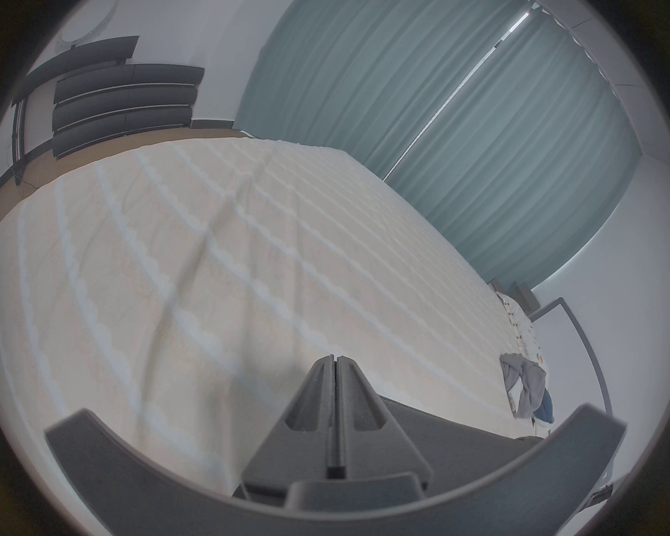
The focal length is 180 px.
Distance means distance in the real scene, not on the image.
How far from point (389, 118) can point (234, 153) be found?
123.8 centimetres

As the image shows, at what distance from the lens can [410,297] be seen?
0.346 meters

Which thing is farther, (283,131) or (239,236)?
(283,131)

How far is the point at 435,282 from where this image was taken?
0.467 m

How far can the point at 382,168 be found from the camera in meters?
1.236

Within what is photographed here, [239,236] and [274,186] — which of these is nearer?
[239,236]

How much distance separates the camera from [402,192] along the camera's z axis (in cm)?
126.5

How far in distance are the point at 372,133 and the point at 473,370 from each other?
1.481 meters

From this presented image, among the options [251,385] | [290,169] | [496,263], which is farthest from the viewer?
[496,263]

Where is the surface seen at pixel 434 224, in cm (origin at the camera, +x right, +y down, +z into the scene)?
(79.4, -34.2, 128.6)

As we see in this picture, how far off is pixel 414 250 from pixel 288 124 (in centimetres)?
162.6

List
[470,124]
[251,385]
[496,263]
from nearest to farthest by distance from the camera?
[251,385] < [470,124] < [496,263]

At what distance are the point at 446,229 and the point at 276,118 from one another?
5.909 ft

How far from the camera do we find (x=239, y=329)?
153mm

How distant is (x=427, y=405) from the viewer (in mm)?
202

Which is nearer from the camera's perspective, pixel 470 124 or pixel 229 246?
pixel 229 246

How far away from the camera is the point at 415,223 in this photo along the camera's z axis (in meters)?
0.761

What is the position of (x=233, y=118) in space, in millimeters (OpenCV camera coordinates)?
(-1103, -1646, 1471)

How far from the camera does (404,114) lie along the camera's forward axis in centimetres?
97.8

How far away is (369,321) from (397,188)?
4.275ft

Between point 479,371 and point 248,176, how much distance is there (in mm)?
670

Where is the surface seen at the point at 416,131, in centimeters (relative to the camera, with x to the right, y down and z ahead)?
(58.0, -96.2, 100.8)

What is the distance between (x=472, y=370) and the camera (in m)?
0.312
